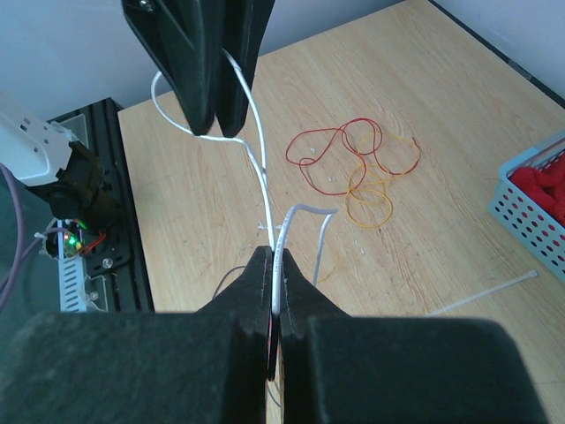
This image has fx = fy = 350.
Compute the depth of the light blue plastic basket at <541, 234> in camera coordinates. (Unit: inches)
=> From the viewpoint of this photo, the light blue plastic basket at <541, 234> is 15.8 inches away.
